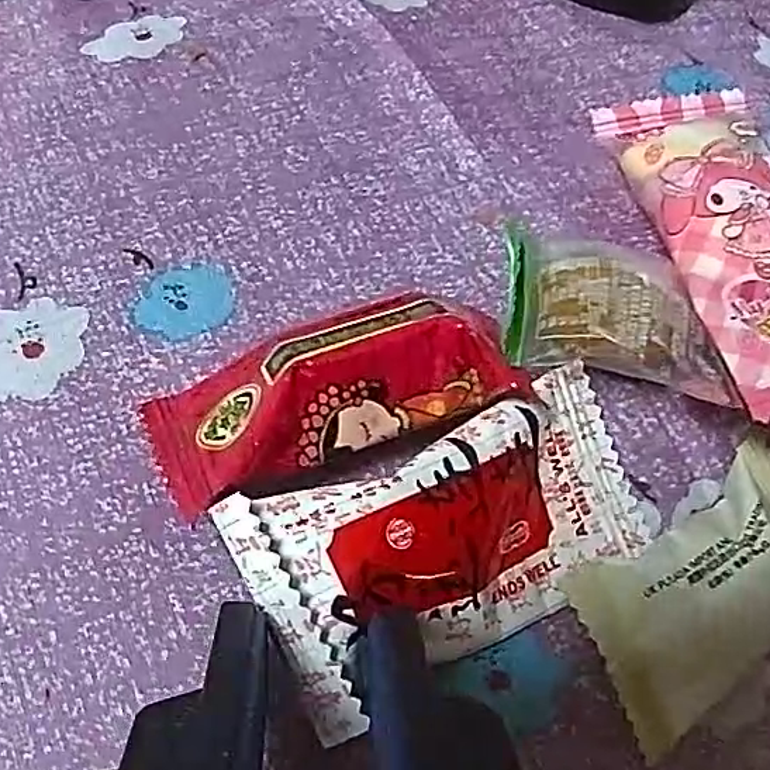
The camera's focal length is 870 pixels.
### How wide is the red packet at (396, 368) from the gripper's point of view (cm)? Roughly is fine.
~2 cm

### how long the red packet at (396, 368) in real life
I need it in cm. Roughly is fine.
~6 cm

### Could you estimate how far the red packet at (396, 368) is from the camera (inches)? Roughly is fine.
~6 in

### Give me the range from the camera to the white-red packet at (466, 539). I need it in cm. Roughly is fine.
~13 cm

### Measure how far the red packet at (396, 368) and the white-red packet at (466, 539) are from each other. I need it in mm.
~30 mm

